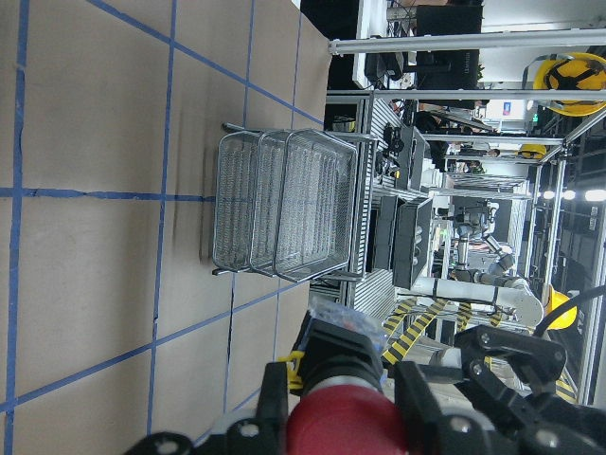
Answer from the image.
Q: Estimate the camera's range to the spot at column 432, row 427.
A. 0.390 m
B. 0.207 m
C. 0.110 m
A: C
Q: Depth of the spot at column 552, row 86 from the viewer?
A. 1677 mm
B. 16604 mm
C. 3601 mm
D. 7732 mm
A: A
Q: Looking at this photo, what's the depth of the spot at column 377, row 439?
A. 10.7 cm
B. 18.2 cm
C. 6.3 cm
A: A
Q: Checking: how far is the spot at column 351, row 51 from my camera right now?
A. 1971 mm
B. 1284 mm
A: B
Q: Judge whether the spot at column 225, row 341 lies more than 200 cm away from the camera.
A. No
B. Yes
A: A
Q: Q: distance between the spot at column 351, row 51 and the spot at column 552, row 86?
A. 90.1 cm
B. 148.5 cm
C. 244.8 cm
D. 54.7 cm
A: A
